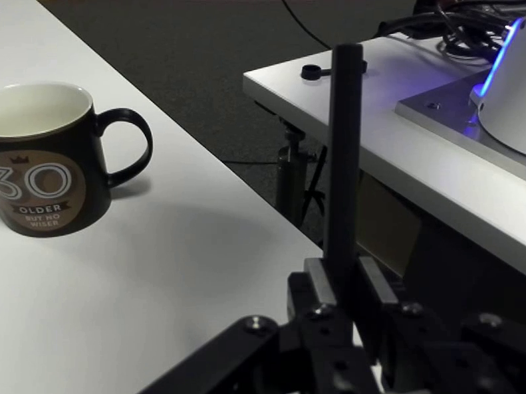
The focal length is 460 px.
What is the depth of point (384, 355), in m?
0.13
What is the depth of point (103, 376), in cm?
26.6
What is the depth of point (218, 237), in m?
0.36
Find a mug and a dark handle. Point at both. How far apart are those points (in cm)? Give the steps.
Mug: pixel (56, 195), depth ≈ 33.2 cm
Dark handle: pixel (116, 115), depth ≈ 34.2 cm
Gap across the image ≈ 7.3 cm
Depth gap = 34.2 - 33.2 = 1.0 cm
Distance = √(gap across the image² + depth gap²) = √(7.3² + 1.0²) = 7.4 cm
